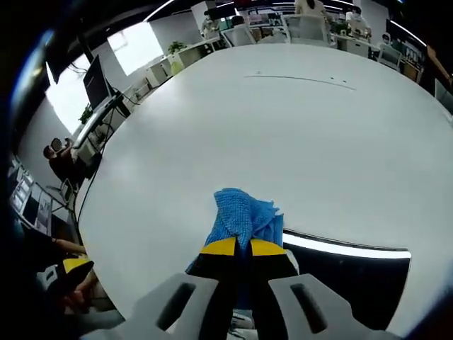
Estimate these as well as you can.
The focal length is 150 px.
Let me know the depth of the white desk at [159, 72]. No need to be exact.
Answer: 3.20 metres.
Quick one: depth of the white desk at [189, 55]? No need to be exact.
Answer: 2.72 metres.
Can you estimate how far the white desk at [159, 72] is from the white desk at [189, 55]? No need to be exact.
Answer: 1.16 metres.
